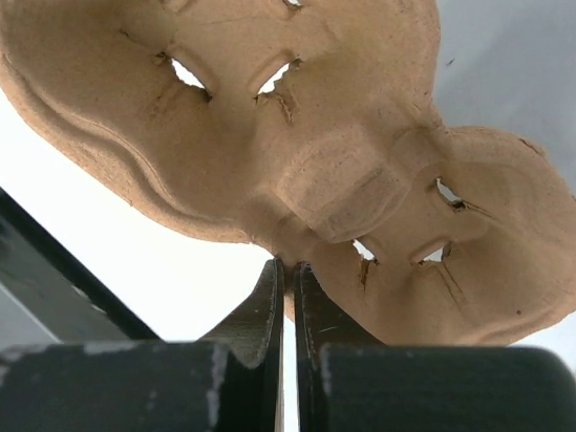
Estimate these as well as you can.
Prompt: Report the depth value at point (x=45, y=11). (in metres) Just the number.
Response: 0.108

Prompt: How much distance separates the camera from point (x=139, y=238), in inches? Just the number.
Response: 13.5

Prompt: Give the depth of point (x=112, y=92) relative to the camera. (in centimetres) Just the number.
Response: 12.2

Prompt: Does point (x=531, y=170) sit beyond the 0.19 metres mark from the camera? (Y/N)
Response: N.

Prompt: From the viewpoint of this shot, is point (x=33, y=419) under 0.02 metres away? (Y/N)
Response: N.

